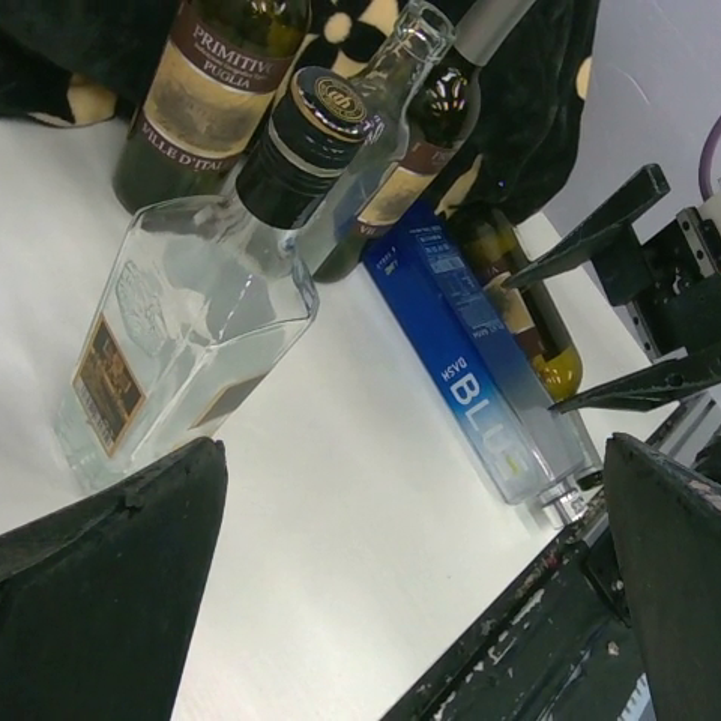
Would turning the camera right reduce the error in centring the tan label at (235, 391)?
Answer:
no
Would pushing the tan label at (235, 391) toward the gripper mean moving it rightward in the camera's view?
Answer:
yes
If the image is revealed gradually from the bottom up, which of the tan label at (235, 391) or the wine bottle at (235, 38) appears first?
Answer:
the tan label
